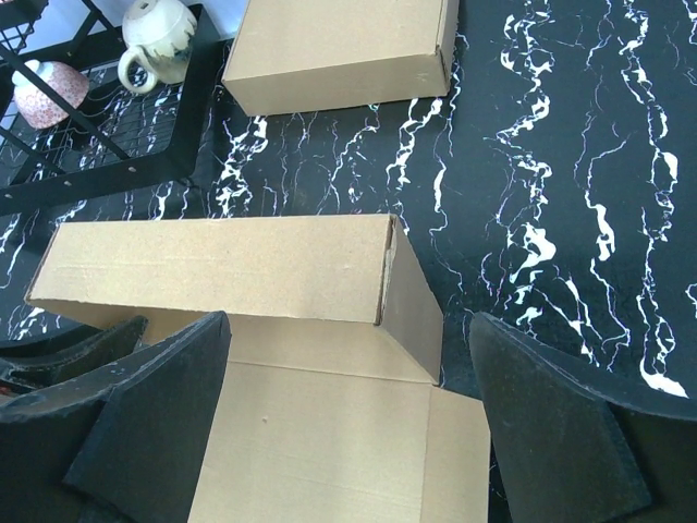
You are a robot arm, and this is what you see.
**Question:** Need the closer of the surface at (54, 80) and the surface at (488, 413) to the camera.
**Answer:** surface at (488, 413)

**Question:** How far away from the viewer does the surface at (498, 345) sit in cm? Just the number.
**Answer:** 12.1

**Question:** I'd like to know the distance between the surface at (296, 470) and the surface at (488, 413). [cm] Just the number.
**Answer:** 28.7

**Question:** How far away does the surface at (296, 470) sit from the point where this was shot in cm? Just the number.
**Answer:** 36.9

